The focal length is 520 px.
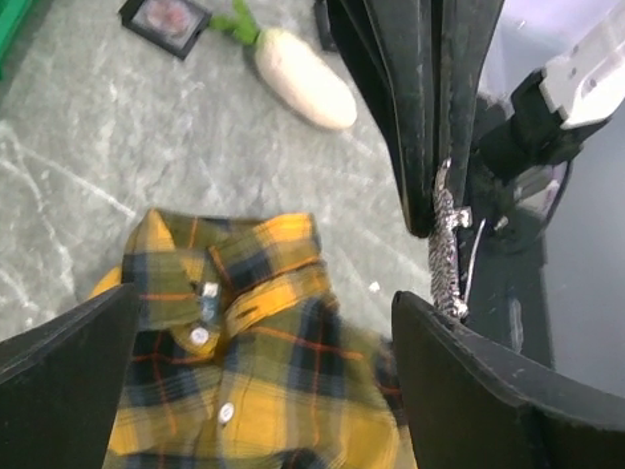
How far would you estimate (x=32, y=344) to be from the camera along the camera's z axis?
3.77 inches

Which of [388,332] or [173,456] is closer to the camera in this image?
[173,456]

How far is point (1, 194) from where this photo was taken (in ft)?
1.294

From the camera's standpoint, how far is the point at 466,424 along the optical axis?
9.2 cm

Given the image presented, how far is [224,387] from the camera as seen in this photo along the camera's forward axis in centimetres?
36.0

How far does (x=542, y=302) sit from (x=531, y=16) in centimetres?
46.0

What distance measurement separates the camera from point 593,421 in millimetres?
61

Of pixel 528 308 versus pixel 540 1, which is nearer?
pixel 528 308

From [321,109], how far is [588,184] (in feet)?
1.392

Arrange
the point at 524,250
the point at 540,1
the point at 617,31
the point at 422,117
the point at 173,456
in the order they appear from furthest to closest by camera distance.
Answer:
the point at 540,1
the point at 524,250
the point at 617,31
the point at 173,456
the point at 422,117

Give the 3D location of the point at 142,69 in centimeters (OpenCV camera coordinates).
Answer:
(-16.3, -15.8, 49.0)

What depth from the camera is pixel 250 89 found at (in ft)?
1.764

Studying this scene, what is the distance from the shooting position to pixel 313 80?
20.28 inches

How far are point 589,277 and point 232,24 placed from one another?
1.703ft

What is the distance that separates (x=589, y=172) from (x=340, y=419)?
0.544m

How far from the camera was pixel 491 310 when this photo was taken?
22.28 inches

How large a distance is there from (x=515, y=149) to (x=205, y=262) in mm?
367

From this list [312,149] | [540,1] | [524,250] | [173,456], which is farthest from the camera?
[540,1]

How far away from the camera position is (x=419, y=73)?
120 millimetres

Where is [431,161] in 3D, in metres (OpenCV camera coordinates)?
(0.029, -0.018, 0.131)

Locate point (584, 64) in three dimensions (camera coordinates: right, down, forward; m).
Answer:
(0.241, -0.151, 0.473)

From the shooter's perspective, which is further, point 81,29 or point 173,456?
point 81,29

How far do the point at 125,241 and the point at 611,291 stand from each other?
1.920 ft
